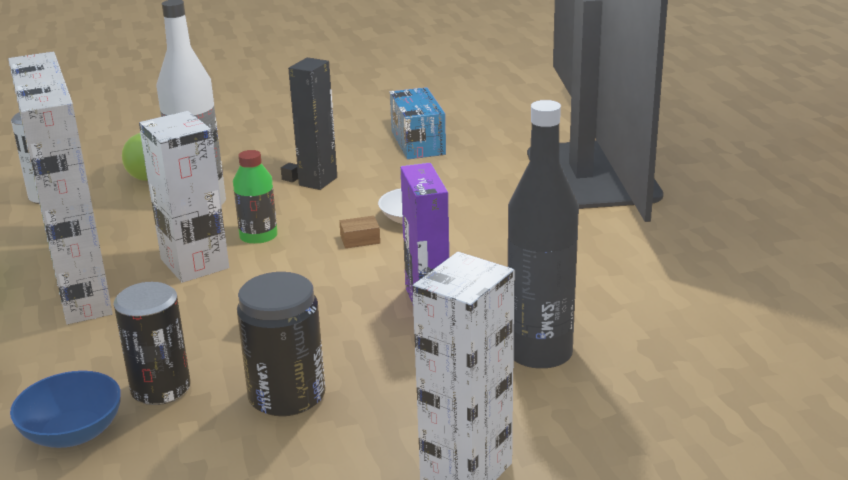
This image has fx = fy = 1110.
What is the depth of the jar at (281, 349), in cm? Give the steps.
Physical size ≈ 15.2 cm
Edges: (274, 272), (287, 415)
Size in the image = √((287 − 274)² + (415 − 272)²) = 144 px
Distance = focal length × physical size / size in the image = 1110 × 15.2 / 144 = 117.2 cm
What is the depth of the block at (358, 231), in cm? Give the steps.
Physical size ≈ 5.4 cm
Edges: (340, 234), (379, 229)
Size in the image = √((379 − 340)² + (234 − 229)²) = 39 px
Distance = focal length × physical size / size in the image = 1110 × 5.4 / 39 = 153.7 cm
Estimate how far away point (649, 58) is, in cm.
132.7
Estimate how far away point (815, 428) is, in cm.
114.2
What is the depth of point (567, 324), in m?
1.235
